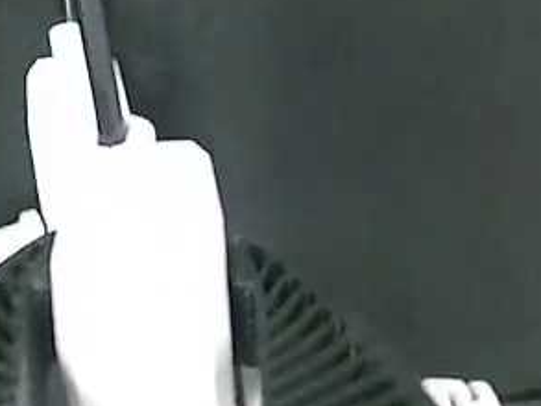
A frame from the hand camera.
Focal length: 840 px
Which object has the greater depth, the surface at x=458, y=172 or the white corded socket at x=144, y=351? The surface at x=458, y=172.
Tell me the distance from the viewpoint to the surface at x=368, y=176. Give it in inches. Roughly 8.8 in.
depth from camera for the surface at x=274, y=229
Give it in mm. Roughly 216 mm.
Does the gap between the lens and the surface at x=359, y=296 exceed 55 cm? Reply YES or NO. NO.
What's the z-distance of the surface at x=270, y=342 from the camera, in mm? Roughly 109 mm.
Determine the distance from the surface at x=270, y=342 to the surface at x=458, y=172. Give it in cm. Roughly 13.6 cm.
